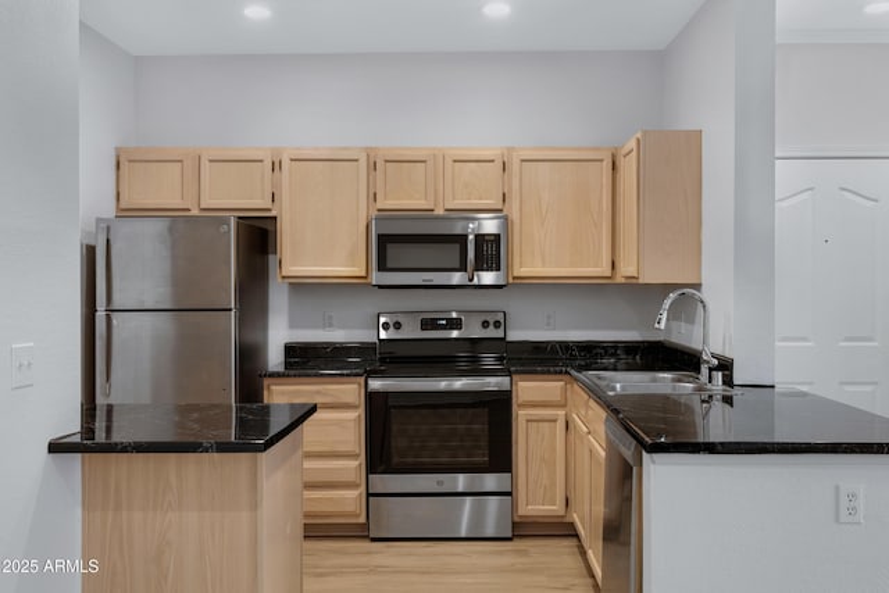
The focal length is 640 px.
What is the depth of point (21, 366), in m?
1.538
